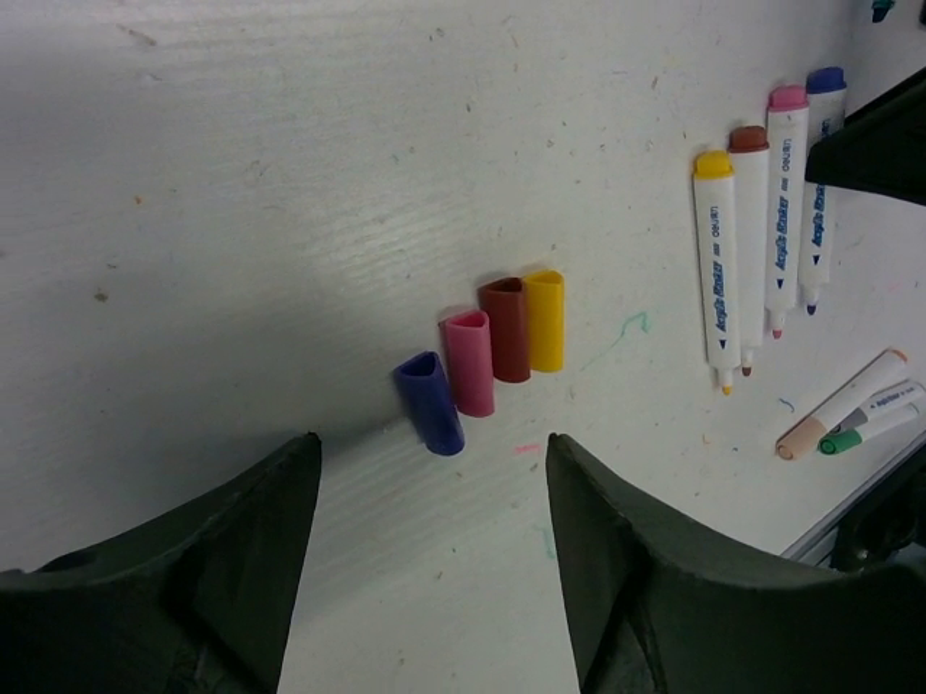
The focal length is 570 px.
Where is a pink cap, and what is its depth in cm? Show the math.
Position in the image: (468, 340)
Edges: (465, 313), (473, 416)
Size in the image = √((473 − 465)² + (416 − 313)²) = 103 px
Actual size ≈ 3.1 cm
Distance from the camera = focal length × actual size ÷ size in the image = 570 × 3.1 ÷ 103 = 17.2 cm
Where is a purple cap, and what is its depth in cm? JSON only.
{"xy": [825, 80], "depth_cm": 21.2}
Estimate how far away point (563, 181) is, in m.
0.168
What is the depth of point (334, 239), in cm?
13.5
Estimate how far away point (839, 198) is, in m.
0.262
